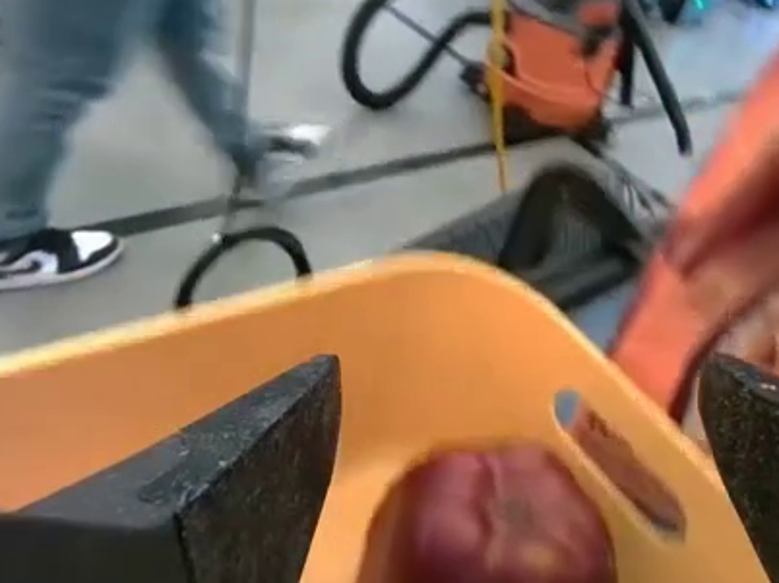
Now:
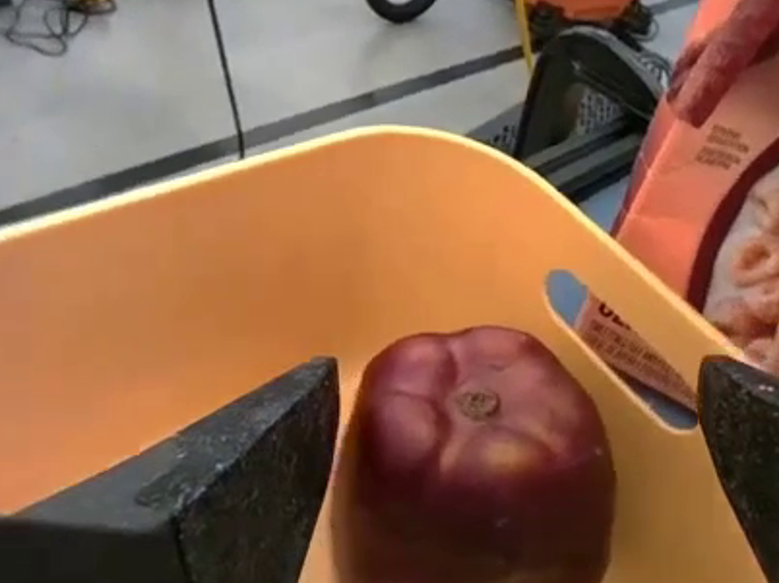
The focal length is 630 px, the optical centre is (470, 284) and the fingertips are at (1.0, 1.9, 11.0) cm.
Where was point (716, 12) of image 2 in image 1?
[705, 193]
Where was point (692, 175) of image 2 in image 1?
[679, 316]
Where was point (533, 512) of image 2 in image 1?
out of view
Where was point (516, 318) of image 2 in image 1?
[526, 426]
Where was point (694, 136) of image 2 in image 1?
[683, 286]
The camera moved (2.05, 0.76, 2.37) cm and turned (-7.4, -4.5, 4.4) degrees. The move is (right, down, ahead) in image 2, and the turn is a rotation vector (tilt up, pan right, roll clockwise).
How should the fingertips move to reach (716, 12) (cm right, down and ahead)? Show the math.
Same point in image 1: (705, 193)
Lens distortion: small
Corrected for the turn = (705, 193) rotated by (7.4, 4.5, -4.4) degrees = (760, 82)
Shift in y = 82 - 12 = 70 px
Pixels from centre = 82 - 284 = -202 px
Depth = (focal length * move down - pixels from centre * move ahead) / shift = (630 * 0.76 - (-202) * 2.37) / 70 = (478.8 - (-478.74)) / 70 = 957.54 / 70 = 13.7 cm
Right of the camera = (x - centre x) * depth / focal length = (716 - 470) * 13.7 / 630 = 5.3 cm
Down from the camera = (y - centre y) * depth / focal length = (12 - 284) * 13.7 / 630 = -5.9 cm
From the fingertips = (right, down, depth) - fingertips = (5.3, -5.9, 13.7) - (1.0, 1.9, 11.0) = (4.3, -7.8, 2.7) cm
Would closing now pinch that exact spot? no
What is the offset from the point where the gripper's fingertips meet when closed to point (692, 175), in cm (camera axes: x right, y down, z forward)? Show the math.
Same point in image 1: (679, 316)
Lens distortion: small
Corrected for the turn = (679, 316) rotated by (7.4, 4.5, -4.4) degrees = (735, 216)
Shift in x = 735 - 692 = 43 px
Pixels from centre = 735 - 470 = 265 px
Depth = (focal length * move right - pixels from centre * move ahead) / shift = (630 * 2.05 - 265 * 2.37) / 43 = (1291.5 - 628.05) / 43 = 663.45 / 43 = 15.4 cm
Right of the camera = (x - centre x) * depth / focal length = (692 - 470) * 15.4 / 630 = 5.4 cm
Down from the camera = (y - centre y) * depth / focal length = (175 - 284) * 15.4 / 630 = -2.7 cm
From the fingertips = (right, down, depth) - fingertips = (5.4, -2.7, 15.4) - (1.0, 1.9, 11.0) = (4.4, -4.6, 4.4) cm
Would closing now pinch that exact spot? no
